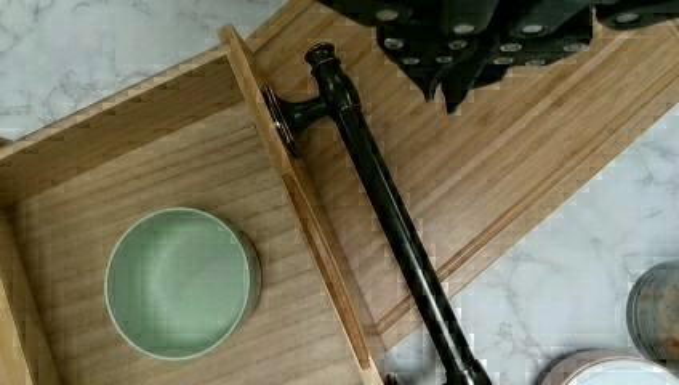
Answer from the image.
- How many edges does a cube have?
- A cube has twelve edges.
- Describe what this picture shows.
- A round pale-green bowl sits inside an open wooden drawer with a long black handle, beside a wooden board on a white marble-patterned surface, with black gripper parts at the top.
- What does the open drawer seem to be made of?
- Light brown wood
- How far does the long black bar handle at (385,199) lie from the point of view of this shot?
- 0.354 metres
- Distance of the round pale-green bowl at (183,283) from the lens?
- 0.410 metres
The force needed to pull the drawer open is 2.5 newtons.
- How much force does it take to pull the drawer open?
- 2.5 newtons
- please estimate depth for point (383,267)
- 0.416 metres
